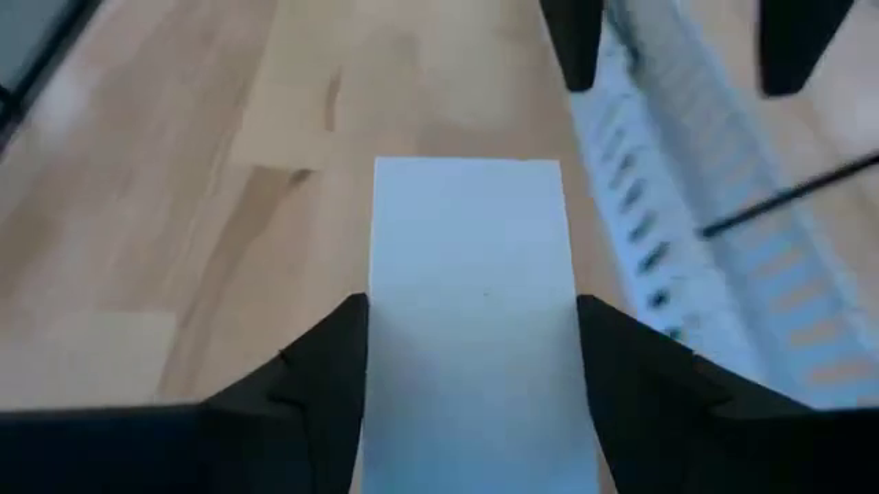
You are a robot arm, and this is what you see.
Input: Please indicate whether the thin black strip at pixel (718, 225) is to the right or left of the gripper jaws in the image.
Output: Right.
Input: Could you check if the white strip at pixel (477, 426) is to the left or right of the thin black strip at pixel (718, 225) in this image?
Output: Left.
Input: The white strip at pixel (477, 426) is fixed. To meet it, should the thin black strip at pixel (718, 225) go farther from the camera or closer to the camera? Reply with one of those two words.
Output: Closer.
